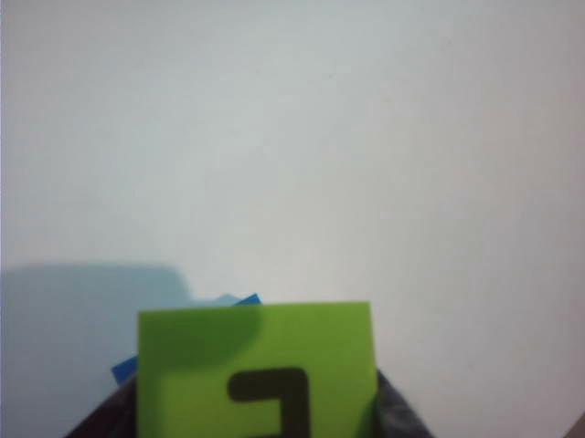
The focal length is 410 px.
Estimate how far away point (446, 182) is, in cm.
22.3
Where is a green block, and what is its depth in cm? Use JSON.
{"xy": [279, 370], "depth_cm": 8.3}
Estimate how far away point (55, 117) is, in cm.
18.8
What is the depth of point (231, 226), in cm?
19.4
